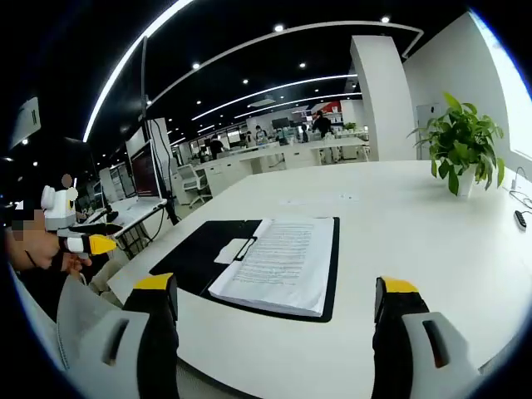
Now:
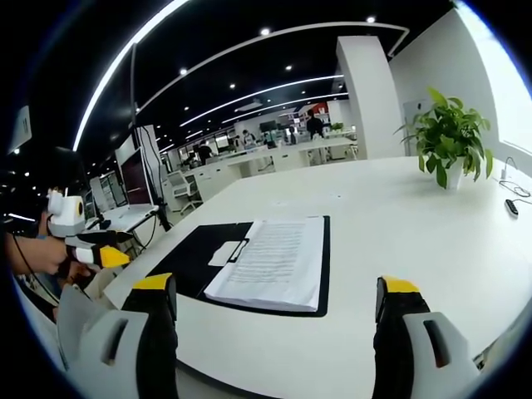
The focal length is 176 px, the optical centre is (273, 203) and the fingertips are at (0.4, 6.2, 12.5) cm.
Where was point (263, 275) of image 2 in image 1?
[269, 276]
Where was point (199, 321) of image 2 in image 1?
[202, 319]
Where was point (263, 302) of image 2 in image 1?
[268, 304]
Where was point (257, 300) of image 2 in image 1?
[261, 301]
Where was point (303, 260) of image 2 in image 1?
[311, 262]
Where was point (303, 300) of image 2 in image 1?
[308, 304]
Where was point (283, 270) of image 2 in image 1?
[289, 272]
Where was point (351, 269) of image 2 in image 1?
[358, 274]
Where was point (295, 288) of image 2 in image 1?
[301, 291]
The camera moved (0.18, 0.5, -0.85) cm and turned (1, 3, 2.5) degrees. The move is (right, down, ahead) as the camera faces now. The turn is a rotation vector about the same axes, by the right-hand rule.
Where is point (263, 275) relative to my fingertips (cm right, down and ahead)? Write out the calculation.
Match in image 1: (269, 276)
Lens distortion: small
Corrected for the turn = (269, 276) rotated by (-1, -3, -2.5) degrees = (263, 280)
Shift in y = 280 - 275 = 5 px, too small to triangulate
Estimated depth ≈ 31.8 cm
Right of the camera ≈ -1.9 cm
Down from the camera ≈ 14.0 cm
From the fingertips = (right, down, depth) - fingertips = (-1.9, 14.0, 31.8) - (0.4, 6.2, 12.5) = (-2.3, 7.8, 19.3) cm
Would closing now pinch that exact spot? no
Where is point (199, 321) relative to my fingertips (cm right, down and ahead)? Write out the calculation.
Match in image 1: (202, 319)
Lens distortion: too large to triangulate
Estimated depth ≈ 24.4 cm
Right of the camera ≈ -13.2 cm
Down from the camera ≈ 21.4 cm
From the fingertips = (right, down, depth) - fingertips = (-13.2, 21.4, 24.4) - (0.4, 6.2, 12.5) = (-13.6, 15.2, 11.9) cm
Would closing now pinch that exact spot? no
